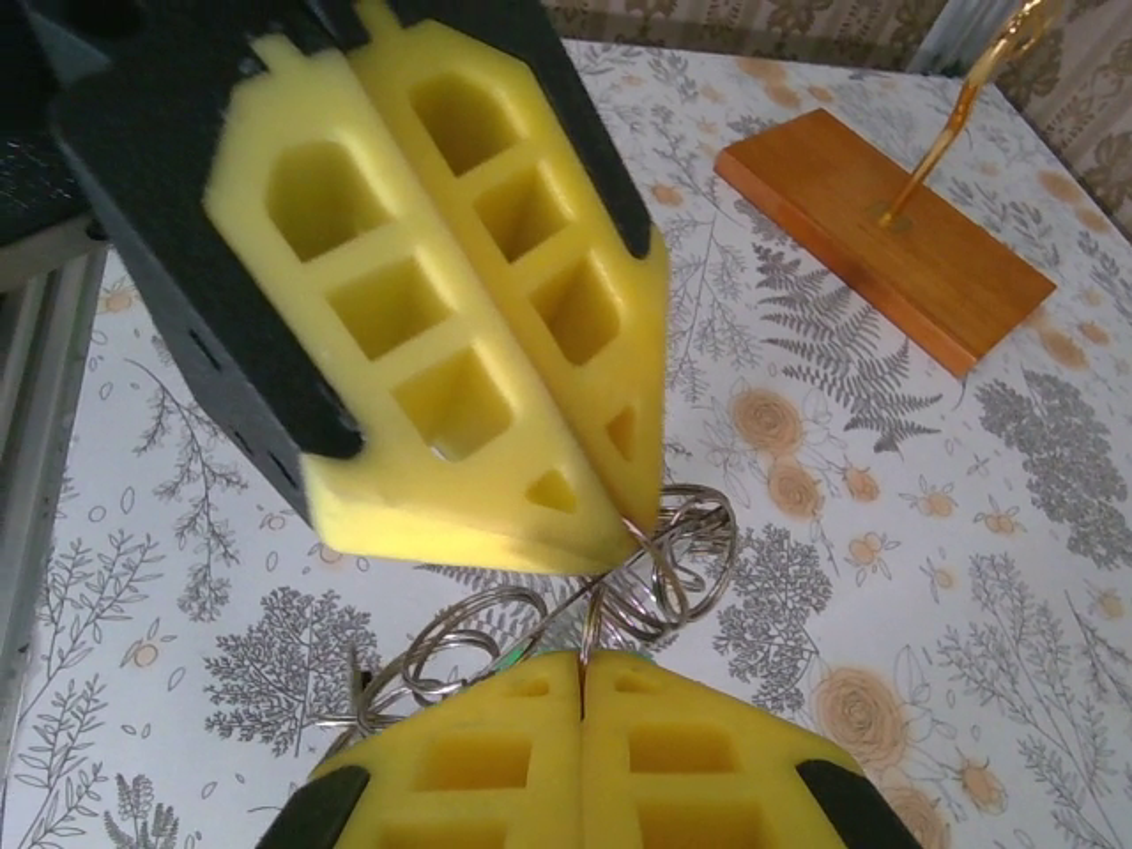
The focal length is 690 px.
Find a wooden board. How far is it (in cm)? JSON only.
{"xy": [945, 282], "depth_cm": 43.3}
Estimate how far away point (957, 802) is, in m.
0.276
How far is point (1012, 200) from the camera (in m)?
0.539
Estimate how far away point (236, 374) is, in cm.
6.3
